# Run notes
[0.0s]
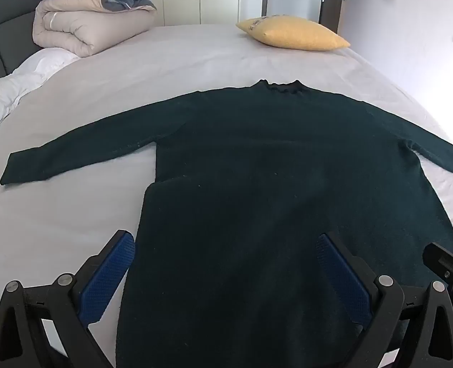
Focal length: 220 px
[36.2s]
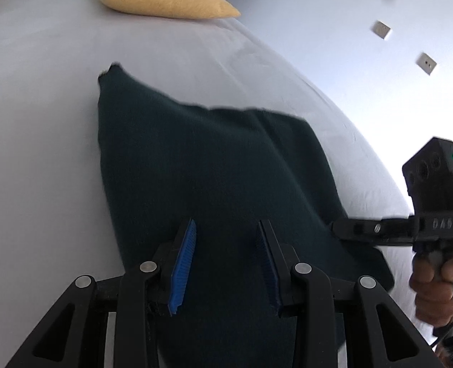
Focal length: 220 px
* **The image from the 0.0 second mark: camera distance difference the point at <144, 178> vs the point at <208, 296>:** 12.2 cm.
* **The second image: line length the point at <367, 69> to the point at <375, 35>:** 27.7 cm.
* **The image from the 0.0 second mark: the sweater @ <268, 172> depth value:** 34.0 cm.
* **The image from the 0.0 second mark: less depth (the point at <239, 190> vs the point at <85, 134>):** The point at <239, 190>.
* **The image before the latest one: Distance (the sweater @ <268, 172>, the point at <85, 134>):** 39.7 cm.
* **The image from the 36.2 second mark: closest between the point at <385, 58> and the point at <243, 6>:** The point at <385, 58>.
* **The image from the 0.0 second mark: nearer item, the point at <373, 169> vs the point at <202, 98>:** The point at <373, 169>.
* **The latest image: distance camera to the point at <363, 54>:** 113.5 cm.
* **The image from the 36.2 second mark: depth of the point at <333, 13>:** 118.4 cm.
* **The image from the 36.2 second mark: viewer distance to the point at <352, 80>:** 127.3 cm.
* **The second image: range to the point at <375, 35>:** 100.2 cm.
